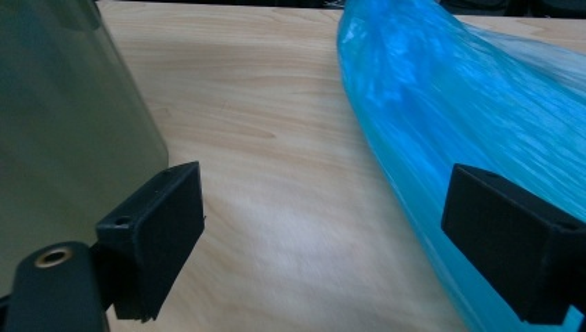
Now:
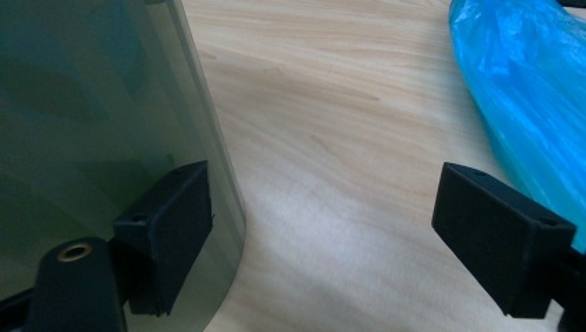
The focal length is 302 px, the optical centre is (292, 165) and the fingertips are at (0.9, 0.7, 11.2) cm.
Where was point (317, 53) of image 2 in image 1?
[211, 86]
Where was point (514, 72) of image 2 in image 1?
[406, 97]
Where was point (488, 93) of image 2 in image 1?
[378, 126]
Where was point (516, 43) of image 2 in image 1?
[405, 63]
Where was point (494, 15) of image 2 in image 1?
[380, 33]
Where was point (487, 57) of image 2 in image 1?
[376, 82]
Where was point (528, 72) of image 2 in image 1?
[418, 97]
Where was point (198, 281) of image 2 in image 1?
out of view
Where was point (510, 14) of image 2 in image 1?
[396, 31]
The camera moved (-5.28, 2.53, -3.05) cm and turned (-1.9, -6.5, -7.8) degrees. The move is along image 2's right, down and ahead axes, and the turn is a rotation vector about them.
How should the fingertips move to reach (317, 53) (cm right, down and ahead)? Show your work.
Same point in image 1: (211, 86)
Lens distortion: small
With the camera's turn undone = (211, 86) rotated by (1.9, 6.5, 7.8) degrees = (258, 69)
Disparity in x = 258 - 317 = -59 px
Pixels from centre = 258 - 292 = -34 px
Depth = (focal length * move right - pixels from centre * move ahead) / disparity = (302 * (-5.28) - (-34) * (-3.05)) / (-59) = (-1594.56 - 103.7) / (-59) = -1698.26 / (-59) = 28.8 cm
Right of the camera = (x - centre x) * depth / focal length = (317 - 292) * 28.8 / 302 = 2.4 cm
Down from the camera = (y - centre y) * depth / focal length = (53 - 165) * 28.8 / 302 = -10.7 cm
From the fingertips = (right, down, depth) - fingertips = (2.4, -10.7, 28.8) - (0.9, 0.7, 11.2) = (1.5, -11.4, 17.6) cm
Between the fingers? no
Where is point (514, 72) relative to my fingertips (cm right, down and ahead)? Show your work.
Same point in image 1: (406, 97)
Lens distortion: small
With the camera's turn undone = (406, 97) rotated by (1.9, 6.5, 7.8) degrees = (458, 102)
Disparity in x = 458 - 514 = -56 px
Pixels from centre = 458 - 292 = 166 px
Depth = (focal length * move right - pixels from centre * move ahead) / disparity = (302 * (-5.28) - 166 * (-3.05)) / (-56) = (-1594.56 - (-506.3)) / (-56) = -1088.26 / (-56) = 19.4 cm
Right of the camera: about 14.5 cm
Down from the camera: about -6.0 cm
From the fingertips = (right, down, depth) - fingertips = (14.5, -6.0, 19.4) - (0.9, 0.7, 11.2) = (13.6, -6.7, 8.2) cm
Between the fingers? no
